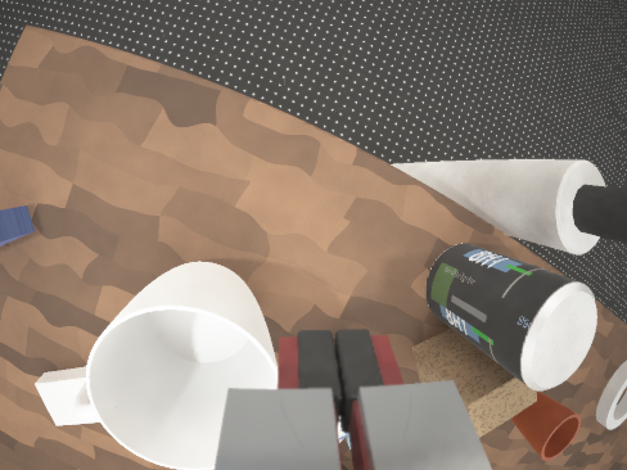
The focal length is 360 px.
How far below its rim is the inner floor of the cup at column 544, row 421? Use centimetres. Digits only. 7.7
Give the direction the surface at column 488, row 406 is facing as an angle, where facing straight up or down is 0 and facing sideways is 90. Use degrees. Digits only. 0
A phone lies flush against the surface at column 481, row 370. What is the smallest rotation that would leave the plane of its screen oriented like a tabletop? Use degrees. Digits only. 90
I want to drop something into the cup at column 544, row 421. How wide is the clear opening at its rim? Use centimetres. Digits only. 4.6
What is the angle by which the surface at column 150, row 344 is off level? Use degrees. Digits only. 83
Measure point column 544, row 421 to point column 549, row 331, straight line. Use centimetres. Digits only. 17.7
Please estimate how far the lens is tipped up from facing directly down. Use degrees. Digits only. 14
